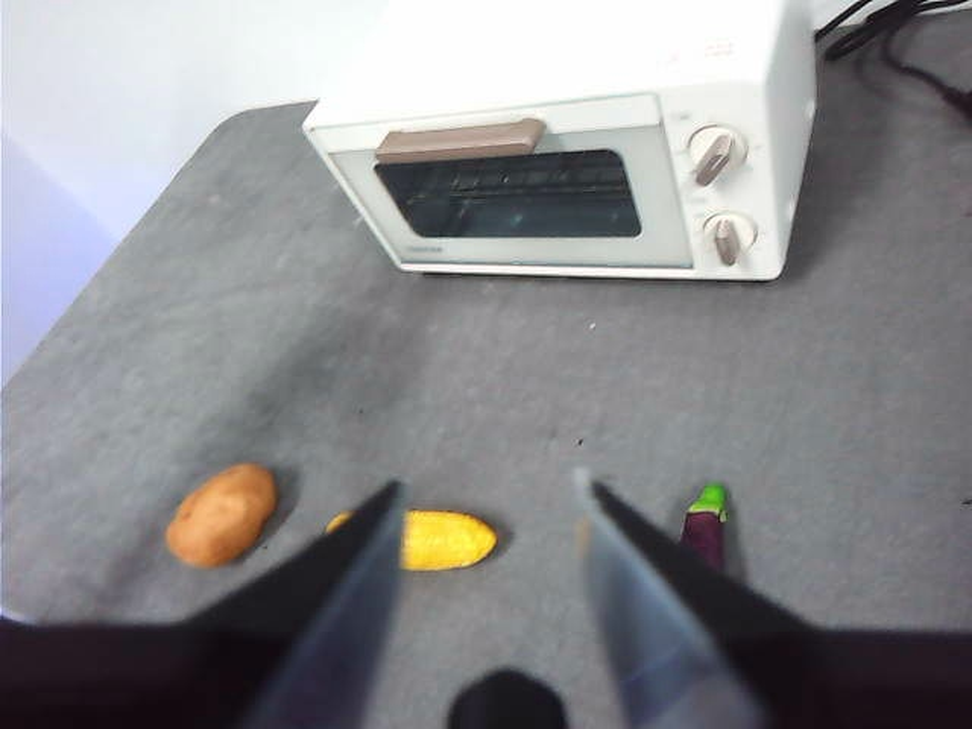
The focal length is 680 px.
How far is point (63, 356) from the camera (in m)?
0.848
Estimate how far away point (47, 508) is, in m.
0.694
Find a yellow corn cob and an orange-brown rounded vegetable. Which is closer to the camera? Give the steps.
Yellow corn cob: pixel (441, 539), depth ≈ 47.6 cm
Orange-brown rounded vegetable: pixel (220, 517), depth ≈ 54.3 cm
Comparison: 47.6 < 54.3
Closer: yellow corn cob
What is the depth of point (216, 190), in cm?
96.1
